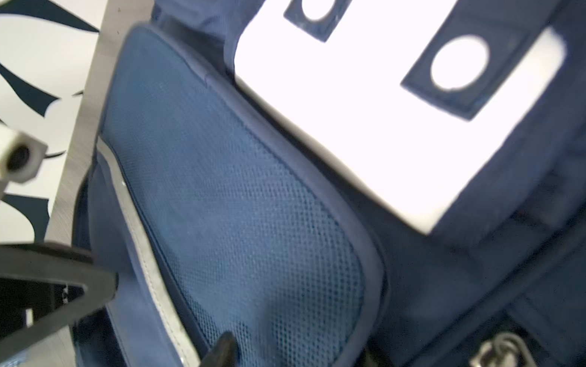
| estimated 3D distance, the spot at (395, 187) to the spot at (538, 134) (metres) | 0.036 |
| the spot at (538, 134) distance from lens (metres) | 0.061 |
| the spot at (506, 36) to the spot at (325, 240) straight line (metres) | 0.073 |
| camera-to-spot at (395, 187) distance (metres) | 0.079 |
